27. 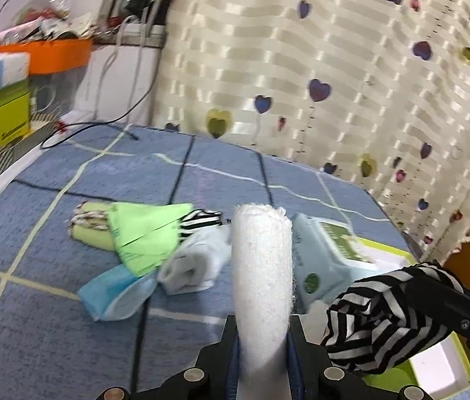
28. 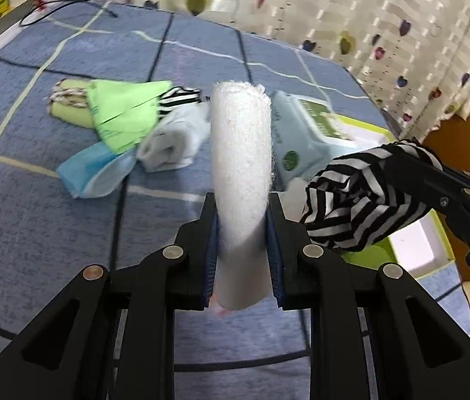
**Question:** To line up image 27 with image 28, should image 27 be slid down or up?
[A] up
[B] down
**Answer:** A

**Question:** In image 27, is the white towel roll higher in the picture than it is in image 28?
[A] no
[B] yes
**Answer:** A

